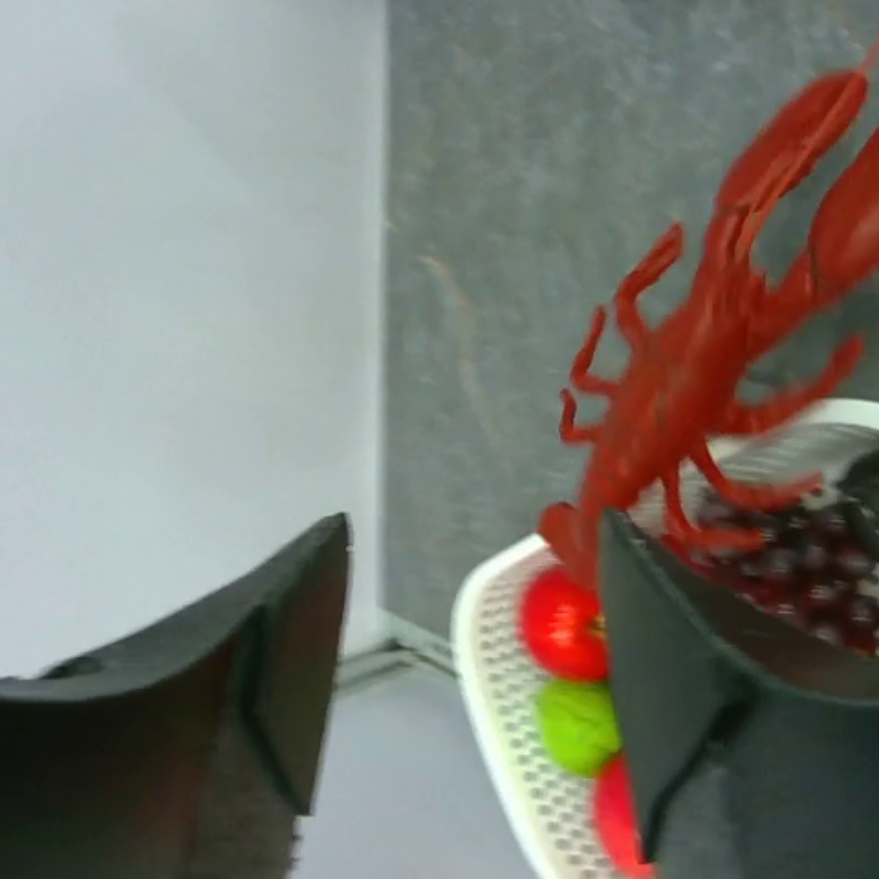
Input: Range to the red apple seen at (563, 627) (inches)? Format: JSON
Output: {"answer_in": 17.9}
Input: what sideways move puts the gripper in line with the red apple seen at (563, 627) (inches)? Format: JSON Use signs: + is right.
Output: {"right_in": 2.1}
